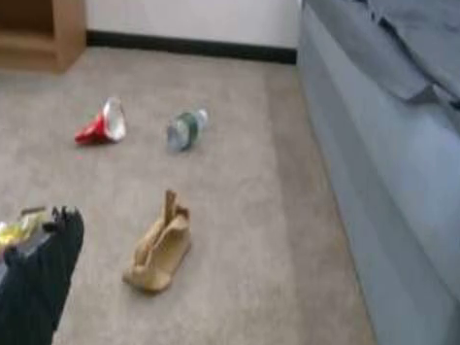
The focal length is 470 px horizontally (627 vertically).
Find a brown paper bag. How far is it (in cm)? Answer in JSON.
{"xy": [163, 250], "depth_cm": 78.1}
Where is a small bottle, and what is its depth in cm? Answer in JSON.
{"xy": [186, 129], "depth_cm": 114.4}
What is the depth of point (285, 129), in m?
1.34
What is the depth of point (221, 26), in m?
1.81
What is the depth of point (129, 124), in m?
1.27
